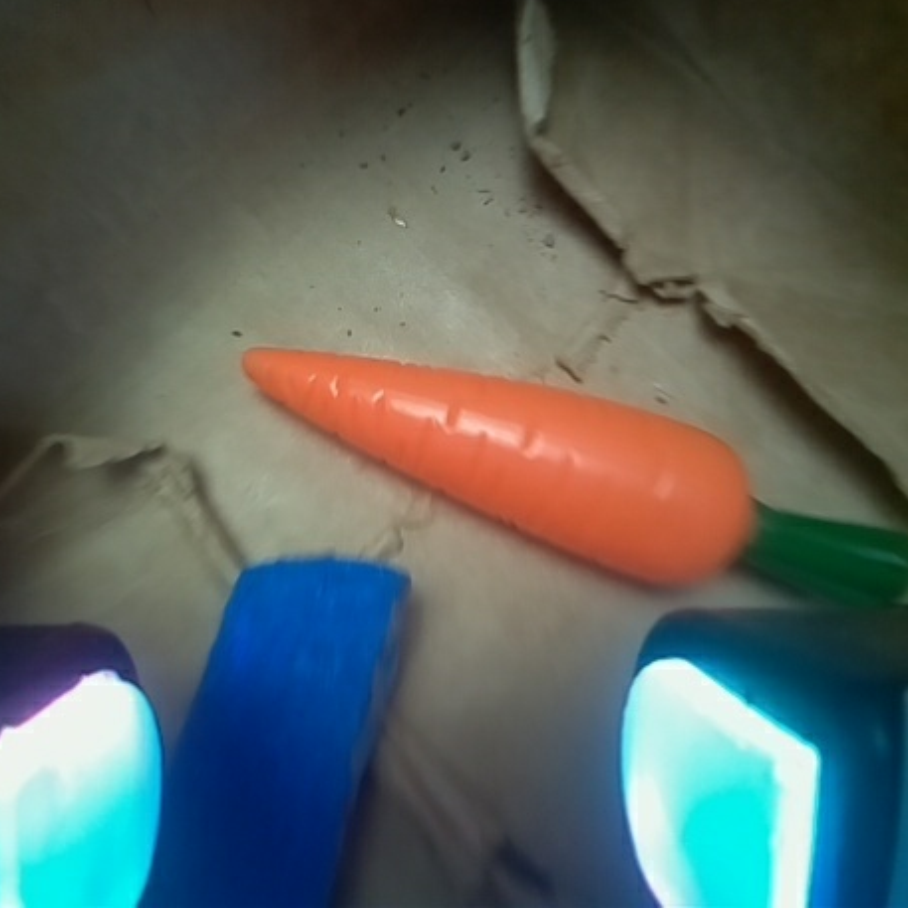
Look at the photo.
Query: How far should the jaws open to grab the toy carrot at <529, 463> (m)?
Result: Somewhere near 0.027 metres.
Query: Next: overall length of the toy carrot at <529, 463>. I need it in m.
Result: That's around 0.122 metres.
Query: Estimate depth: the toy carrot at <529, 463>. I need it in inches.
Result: It's 4.5 inches away.
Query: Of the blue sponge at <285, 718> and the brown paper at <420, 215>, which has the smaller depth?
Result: The blue sponge, I think.
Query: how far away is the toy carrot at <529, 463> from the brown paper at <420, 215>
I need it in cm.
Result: Approximately 6.2 centimetres.
